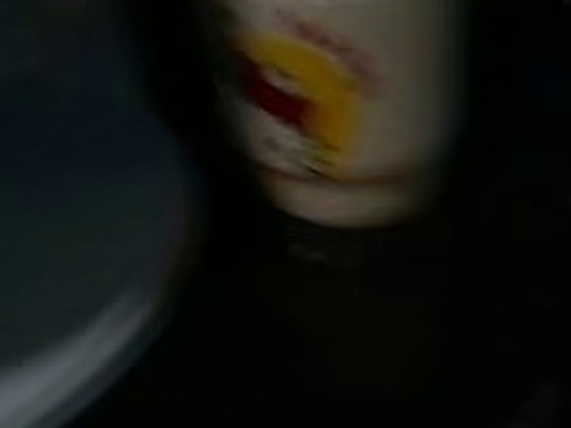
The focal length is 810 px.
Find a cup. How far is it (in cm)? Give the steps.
Location: (339, 64)
Edge pixels: (229, 61), (460, 61)
Size in pixels = 460 - 229 = 231 px
True size ~ 6.8 cm
Distance from the camera = focal length * true size / size in pixels = 810 * 6.8 / 231 = 23.8 cm
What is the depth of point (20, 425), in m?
0.182
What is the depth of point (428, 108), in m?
0.244
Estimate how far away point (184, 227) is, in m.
0.234
